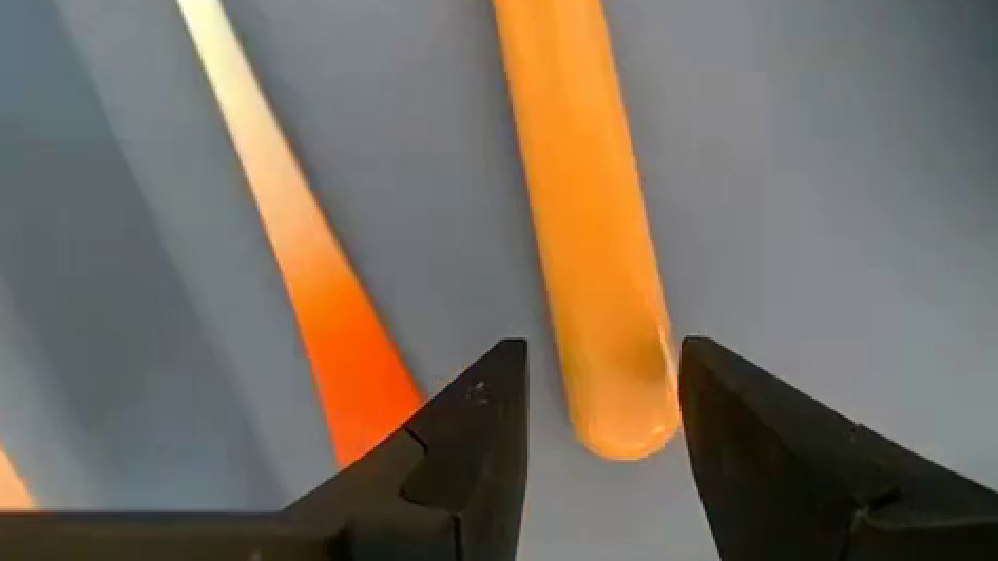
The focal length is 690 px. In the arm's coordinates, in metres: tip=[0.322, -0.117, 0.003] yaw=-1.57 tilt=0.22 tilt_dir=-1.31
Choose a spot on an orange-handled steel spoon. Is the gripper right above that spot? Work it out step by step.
Orange-handled steel spoon: at (602, 277)
Where the gripper would land: (586, 356)
Offset right in the image ≈ 0.003 m
Offset up in the image ≈ 0.013 m
Image right, in the arm's axes = (cos(yaw), sin(yaw)) = (cos(-1.57), sin(-1.57)) = (0.001, -1.000)
Image up, in the arm's axes = (-sin(yaw), cos(yaw)) = (1.000, 0.001)
Move = offset right * image right + offset up * image up = 0.003 * (0.001, -1.000) + 0.013 * (1.000, 0.001) = (0.013, -0.003) m
Goal = tip + move = (0.322, -0.117) + (0.013, -0.003) = (0.335, -0.120) m
Distance to move = sqrt(0.013^2 + (-0.003)^2) = 0.013 m
Lined up (within 0.02 m)? 0.013 < 0.02, so yes
